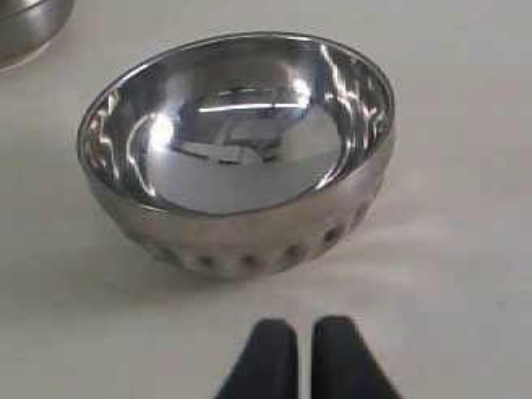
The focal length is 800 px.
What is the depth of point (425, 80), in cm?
47.4
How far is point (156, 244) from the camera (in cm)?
31.5
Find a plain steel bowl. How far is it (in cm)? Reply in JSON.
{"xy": [234, 153], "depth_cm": 36.4}
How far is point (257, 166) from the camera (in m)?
0.359
